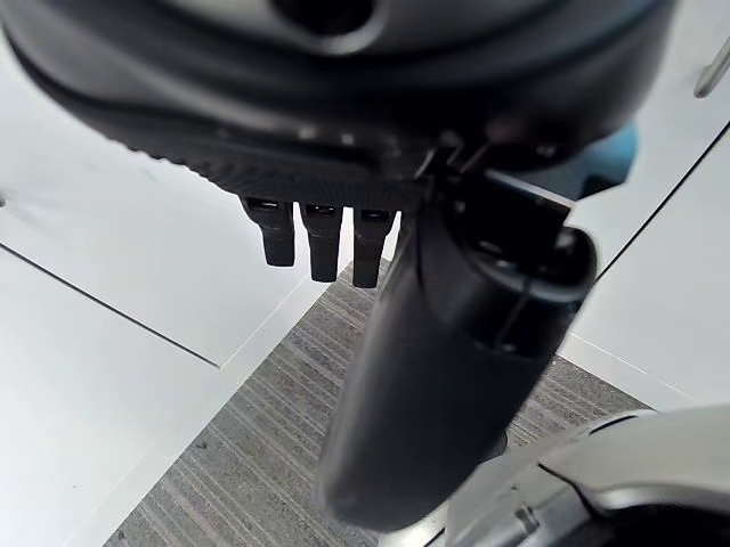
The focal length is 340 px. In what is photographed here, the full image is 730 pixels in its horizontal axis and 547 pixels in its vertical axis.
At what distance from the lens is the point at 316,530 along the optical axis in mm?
580

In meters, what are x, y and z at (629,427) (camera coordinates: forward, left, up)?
(0.073, -0.053, -0.030)

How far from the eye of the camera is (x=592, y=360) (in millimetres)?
618

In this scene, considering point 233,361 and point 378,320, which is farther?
point 233,361

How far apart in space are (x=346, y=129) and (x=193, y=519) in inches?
30.60

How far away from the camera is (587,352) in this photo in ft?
2.002

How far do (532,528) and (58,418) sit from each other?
55.6 cm

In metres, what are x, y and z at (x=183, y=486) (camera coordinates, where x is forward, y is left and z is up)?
(0.636, 0.361, -0.368)

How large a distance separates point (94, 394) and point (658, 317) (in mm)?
723

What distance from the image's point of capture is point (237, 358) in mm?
658

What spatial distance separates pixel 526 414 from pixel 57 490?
2.407 feet

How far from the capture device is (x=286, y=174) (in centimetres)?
6.6

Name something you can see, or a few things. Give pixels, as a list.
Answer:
- grey striped floor (228, 455)

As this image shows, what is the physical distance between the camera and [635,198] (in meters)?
0.322

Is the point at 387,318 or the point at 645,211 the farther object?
the point at 645,211

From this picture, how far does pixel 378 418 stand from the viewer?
68 millimetres

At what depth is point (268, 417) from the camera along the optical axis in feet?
2.226

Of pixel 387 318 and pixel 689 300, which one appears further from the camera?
pixel 689 300
